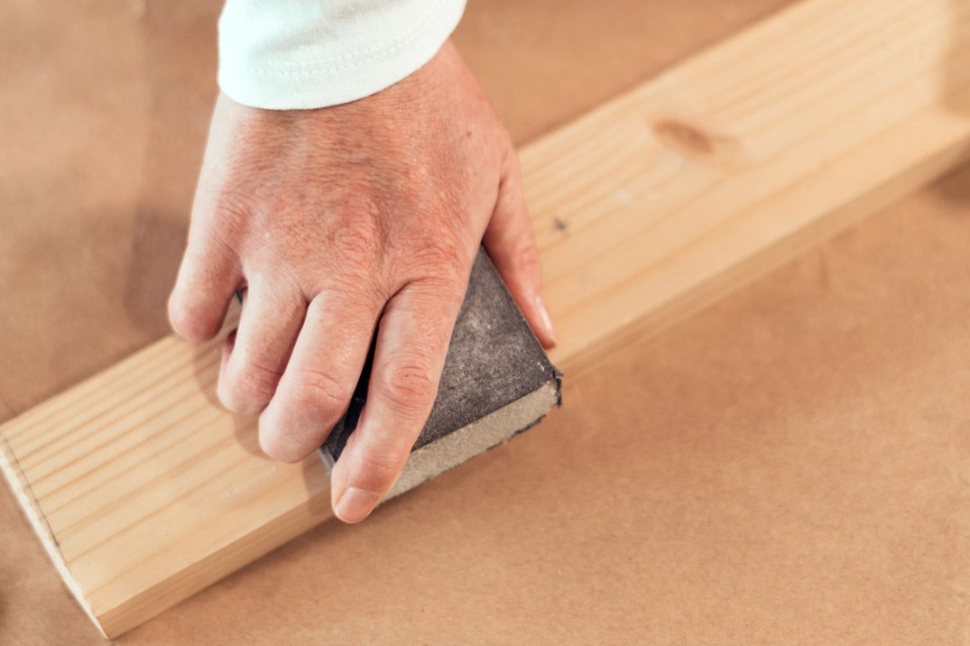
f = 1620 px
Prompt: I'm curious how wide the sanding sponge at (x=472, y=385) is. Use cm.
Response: About 5.8 centimetres

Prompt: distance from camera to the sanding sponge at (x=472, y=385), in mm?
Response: About 416 millimetres

